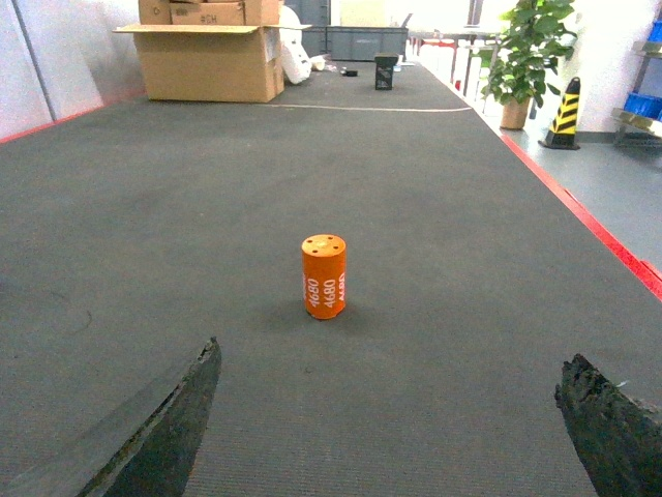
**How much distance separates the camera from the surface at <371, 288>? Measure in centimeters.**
49.7

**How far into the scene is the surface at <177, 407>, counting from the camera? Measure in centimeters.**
8.0

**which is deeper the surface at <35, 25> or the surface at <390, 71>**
surface at <390, 71>

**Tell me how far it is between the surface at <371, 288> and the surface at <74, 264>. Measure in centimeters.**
39.3

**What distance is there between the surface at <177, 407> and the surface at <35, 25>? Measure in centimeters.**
153.5

